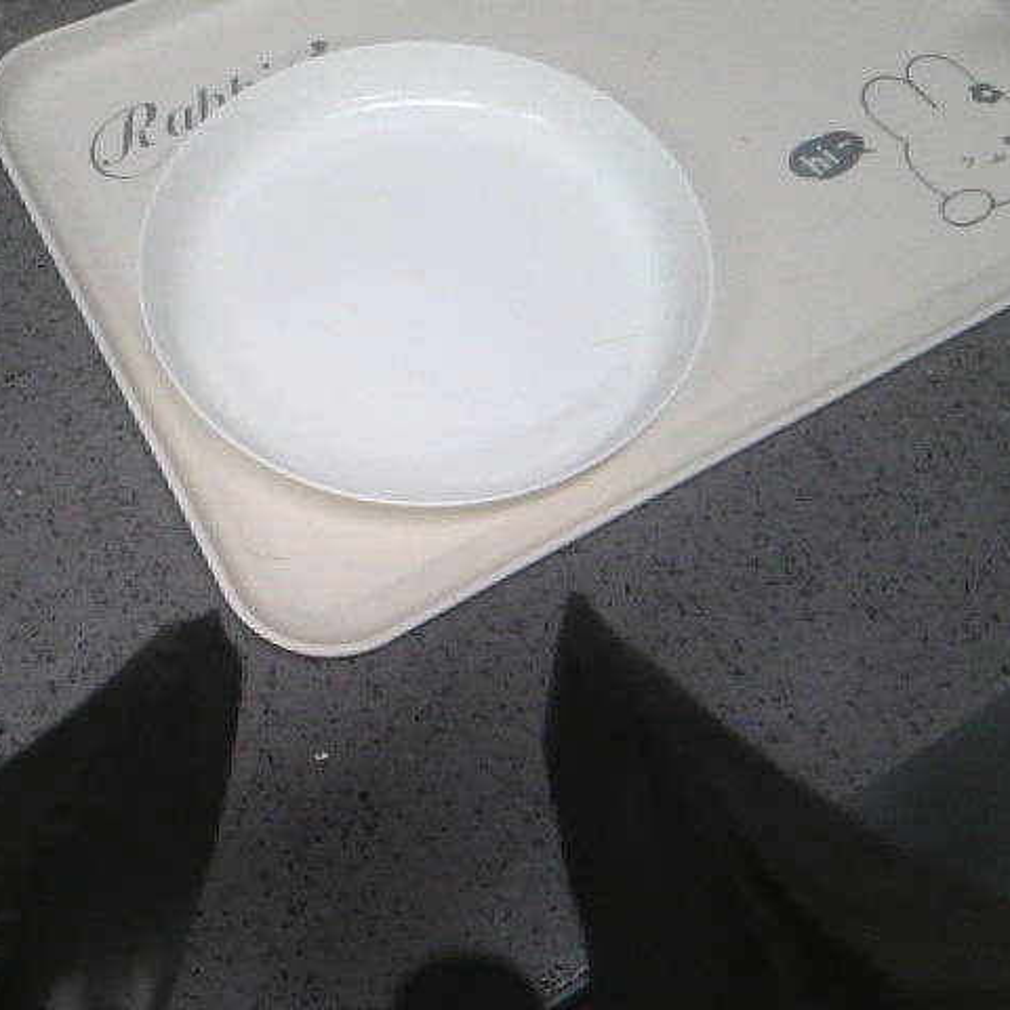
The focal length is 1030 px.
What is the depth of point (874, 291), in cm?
35.1
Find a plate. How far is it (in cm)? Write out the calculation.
Location: (426, 261)
Opposite edges: (139, 274), (712, 274)
Apparent size = 712 - 139 = 573 px
Physical size ≈ 18.4 cm
Distance from the camera = focal length · physical size / apparent size = 1030 · 18.4 / 573 = 33.1 cm
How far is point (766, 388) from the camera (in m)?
0.33
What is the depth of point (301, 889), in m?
0.27
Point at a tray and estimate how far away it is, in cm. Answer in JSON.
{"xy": [823, 125], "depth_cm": 38.4}
